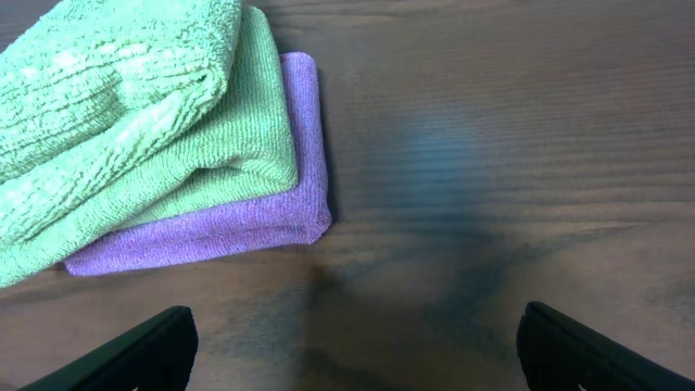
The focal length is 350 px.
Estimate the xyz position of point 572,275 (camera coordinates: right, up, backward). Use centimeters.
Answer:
(10.5, -3.7, -16.5)

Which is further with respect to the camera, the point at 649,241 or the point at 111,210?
the point at 649,241

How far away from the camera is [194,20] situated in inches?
5.40

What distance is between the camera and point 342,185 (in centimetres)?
20.3

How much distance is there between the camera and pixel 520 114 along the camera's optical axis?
0.692 feet

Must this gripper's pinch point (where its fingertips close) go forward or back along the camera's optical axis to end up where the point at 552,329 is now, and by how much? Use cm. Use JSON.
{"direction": "back", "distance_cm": 1.9}

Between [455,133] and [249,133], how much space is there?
4.79 inches

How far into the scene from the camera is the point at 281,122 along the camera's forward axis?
0.166 meters

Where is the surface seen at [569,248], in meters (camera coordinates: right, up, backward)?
(0.107, -0.025, -0.171)

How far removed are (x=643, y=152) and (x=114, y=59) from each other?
0.253 m

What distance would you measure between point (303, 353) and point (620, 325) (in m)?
0.142

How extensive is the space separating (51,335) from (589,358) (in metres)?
0.238

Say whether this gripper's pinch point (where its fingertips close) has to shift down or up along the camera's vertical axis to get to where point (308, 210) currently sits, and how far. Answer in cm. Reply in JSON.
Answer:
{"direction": "up", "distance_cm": 2.7}

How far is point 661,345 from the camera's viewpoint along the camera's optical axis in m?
0.148

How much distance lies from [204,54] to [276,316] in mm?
121

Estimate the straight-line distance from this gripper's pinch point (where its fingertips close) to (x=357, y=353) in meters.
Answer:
0.077

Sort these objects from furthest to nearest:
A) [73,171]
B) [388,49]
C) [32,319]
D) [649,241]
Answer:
[388,49] > [32,319] > [649,241] > [73,171]

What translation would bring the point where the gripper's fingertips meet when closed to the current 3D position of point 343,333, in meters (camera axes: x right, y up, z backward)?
(-0.002, -0.031, -0.071)

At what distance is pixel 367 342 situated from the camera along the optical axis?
163mm

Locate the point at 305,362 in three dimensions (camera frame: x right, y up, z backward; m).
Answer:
(-0.021, -0.077, -0.163)

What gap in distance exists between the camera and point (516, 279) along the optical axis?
0.550 ft

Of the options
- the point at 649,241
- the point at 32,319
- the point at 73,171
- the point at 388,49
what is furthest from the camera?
the point at 388,49

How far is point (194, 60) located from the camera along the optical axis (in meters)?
0.125

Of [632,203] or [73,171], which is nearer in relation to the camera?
[73,171]

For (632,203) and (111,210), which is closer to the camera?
(111,210)

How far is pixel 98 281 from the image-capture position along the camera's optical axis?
194mm

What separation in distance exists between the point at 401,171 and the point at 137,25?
140 mm
